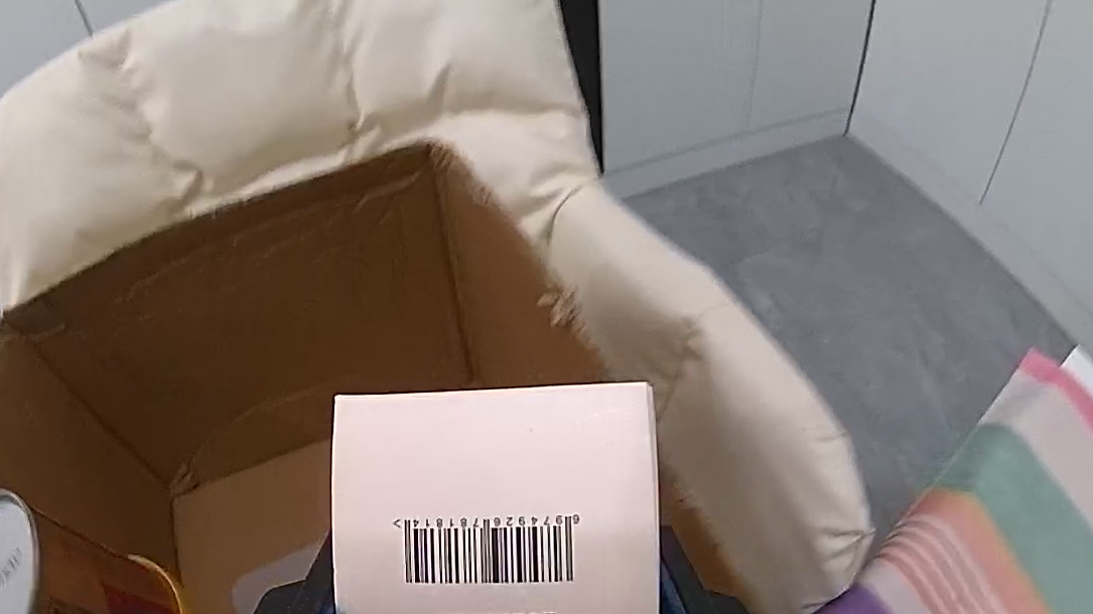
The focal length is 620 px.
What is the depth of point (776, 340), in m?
0.984
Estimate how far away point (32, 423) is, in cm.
27.1
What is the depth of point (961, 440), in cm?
81.6
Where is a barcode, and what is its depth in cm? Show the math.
Position in the image: (514, 549)
Opposite edges: (402, 551), (573, 548)
Size in the image = √((573 − 402)² + (551 − 548)²) = 171 px
True size ≈ 2.5 cm
Distance = focal length × true size ÷ size in the image = 620 × 2.5 ÷ 171 = 9.1 cm
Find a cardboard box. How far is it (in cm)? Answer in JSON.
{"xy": [161, 394], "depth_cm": 36.9}
